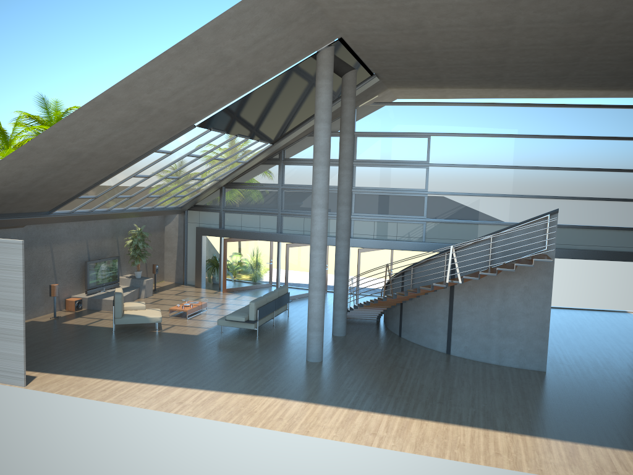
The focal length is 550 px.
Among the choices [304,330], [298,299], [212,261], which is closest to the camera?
[304,330]

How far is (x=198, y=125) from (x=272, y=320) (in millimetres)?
6196

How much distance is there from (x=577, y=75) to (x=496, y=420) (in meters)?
9.86

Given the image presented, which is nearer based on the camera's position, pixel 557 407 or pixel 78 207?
pixel 557 407

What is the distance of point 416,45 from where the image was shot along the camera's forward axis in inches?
478

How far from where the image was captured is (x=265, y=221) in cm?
1939

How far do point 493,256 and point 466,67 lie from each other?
199 inches

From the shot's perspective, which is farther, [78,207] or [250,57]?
[78,207]

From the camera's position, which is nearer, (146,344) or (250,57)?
(250,57)

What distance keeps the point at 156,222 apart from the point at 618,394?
16.1m

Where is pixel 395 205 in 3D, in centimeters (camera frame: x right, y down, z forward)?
(259, -106, 1791)

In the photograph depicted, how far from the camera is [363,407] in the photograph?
989cm

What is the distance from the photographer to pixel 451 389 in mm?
10945

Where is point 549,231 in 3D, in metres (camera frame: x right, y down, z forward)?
(5.08, -0.13, 11.97)

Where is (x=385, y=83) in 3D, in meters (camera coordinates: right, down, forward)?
(2.09, -4.67, 16.59)

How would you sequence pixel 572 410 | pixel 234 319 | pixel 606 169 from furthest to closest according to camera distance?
pixel 606 169 > pixel 234 319 > pixel 572 410

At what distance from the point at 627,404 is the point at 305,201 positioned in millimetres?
11332

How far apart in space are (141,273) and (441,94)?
11.8 m

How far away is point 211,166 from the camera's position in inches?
657

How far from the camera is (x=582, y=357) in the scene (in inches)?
527

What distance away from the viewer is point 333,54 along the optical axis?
38.8ft

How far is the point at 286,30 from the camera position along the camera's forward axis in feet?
33.2

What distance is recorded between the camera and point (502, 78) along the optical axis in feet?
50.4
